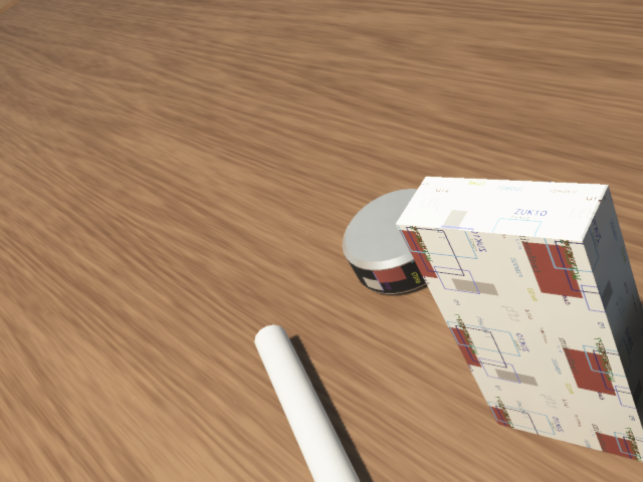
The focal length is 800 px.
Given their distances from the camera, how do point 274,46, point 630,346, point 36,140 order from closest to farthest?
point 630,346 < point 274,46 < point 36,140

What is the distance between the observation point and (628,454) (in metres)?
0.426

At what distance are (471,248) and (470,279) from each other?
0.95 inches

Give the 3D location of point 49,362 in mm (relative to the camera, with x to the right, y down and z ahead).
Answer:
(-246, 110, 726)

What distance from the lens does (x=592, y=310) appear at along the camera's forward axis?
350mm

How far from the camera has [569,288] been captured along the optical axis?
347mm

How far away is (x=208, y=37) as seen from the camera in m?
1.127

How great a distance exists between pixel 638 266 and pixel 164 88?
2.357ft

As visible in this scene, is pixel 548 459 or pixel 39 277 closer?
pixel 548 459

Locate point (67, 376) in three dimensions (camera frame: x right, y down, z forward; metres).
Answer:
(-0.221, 0.118, 0.699)

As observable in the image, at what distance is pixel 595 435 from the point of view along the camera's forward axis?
0.429 metres

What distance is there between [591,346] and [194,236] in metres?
0.475

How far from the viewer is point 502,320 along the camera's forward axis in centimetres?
39.3

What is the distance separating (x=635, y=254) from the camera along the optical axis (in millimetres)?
527

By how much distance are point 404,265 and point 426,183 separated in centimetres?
18.8

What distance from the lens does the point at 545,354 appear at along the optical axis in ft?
1.299

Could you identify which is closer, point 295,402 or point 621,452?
point 621,452
